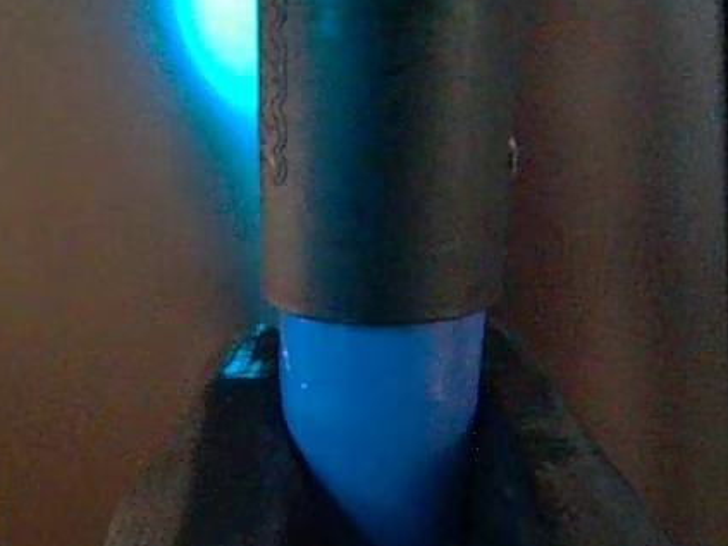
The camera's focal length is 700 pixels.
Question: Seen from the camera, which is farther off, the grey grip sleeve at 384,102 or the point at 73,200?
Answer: The point at 73,200, by depth.

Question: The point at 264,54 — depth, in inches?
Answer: Close to 2.5 inches.

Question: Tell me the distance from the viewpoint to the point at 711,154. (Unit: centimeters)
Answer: 37.9 centimeters.

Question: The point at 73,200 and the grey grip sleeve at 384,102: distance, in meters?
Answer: That's roughly 0.405 meters.

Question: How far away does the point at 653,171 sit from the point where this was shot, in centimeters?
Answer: It's roughly 38.3 centimeters from the lens.

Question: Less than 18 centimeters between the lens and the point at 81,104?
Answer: No

